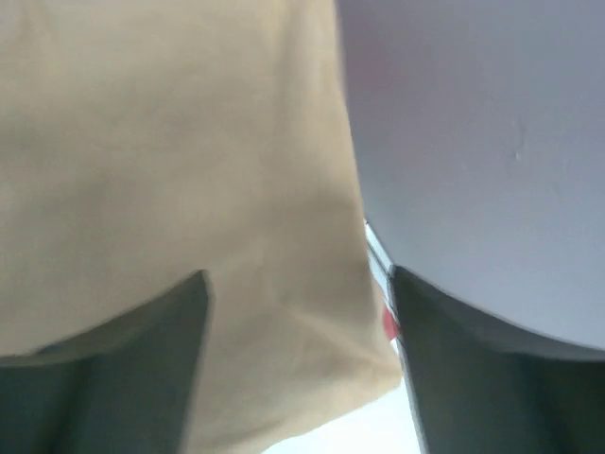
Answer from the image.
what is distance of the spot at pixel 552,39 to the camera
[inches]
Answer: 5 inches
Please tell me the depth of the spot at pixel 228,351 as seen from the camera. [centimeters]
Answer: 19 centimeters
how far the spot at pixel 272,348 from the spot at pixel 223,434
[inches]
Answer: 2 inches
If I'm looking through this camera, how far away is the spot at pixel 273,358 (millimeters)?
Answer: 191 millimeters
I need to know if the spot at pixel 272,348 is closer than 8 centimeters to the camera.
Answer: no
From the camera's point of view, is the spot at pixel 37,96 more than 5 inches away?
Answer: yes
